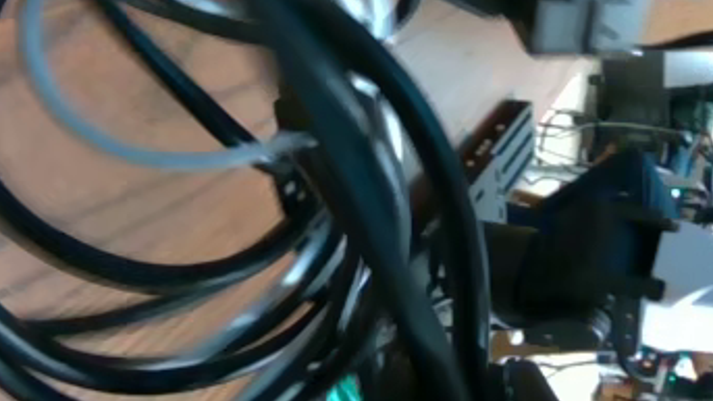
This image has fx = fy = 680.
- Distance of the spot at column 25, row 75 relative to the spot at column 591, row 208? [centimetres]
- Around 30.0 centimetres.
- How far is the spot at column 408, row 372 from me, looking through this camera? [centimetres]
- Approximately 8.8 centimetres.
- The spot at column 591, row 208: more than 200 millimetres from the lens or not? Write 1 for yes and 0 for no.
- 1
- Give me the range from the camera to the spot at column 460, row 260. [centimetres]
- About 8.5 centimetres from the camera.
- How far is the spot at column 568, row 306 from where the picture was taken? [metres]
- Somewhere near 0.383 metres.
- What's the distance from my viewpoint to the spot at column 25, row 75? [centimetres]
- Estimated at 23.8 centimetres.
